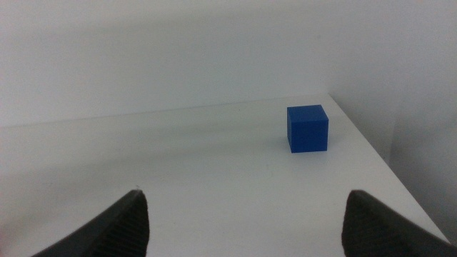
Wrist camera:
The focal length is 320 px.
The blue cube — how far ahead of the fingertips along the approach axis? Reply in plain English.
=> 0.318 m along the approach axis.
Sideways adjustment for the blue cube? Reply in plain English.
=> From here, 0.103 m to the right.
